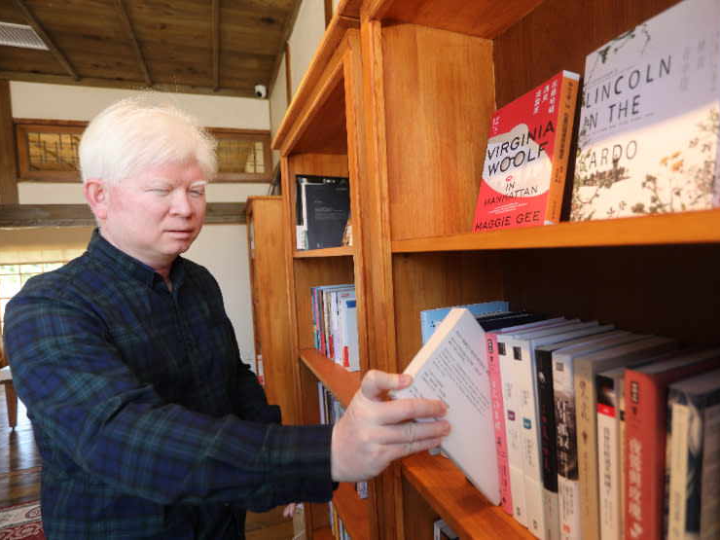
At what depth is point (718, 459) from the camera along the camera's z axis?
360mm

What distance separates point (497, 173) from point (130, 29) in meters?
3.74

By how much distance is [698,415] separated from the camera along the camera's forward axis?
349 mm

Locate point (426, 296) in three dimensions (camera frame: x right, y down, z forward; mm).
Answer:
(150, 59, 843)

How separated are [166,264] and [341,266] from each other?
0.84 metres

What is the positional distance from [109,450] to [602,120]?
85 centimetres

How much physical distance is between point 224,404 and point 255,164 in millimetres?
4156

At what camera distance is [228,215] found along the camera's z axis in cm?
459

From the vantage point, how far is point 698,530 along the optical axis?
36 centimetres

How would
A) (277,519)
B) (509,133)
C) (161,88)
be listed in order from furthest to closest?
(161,88)
(277,519)
(509,133)

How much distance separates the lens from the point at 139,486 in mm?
539

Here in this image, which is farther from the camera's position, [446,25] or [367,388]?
[446,25]

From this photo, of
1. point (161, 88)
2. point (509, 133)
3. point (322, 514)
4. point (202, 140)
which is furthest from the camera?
point (161, 88)

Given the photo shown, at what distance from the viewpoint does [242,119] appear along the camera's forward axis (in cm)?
457

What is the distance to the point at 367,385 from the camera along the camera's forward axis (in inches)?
18.5

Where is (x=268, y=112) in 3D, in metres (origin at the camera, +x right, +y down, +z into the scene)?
(-1.12, -1.92, 4.62)

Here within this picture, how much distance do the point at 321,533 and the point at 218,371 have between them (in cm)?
115

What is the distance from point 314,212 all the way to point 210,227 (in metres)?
3.42

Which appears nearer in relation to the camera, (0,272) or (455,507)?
(455,507)

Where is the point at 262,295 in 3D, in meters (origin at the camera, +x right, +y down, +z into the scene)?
(-0.73, 0.19, 2.85)

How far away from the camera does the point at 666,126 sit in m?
0.44

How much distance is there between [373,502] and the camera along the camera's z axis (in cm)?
87

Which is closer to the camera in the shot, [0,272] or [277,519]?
[277,519]
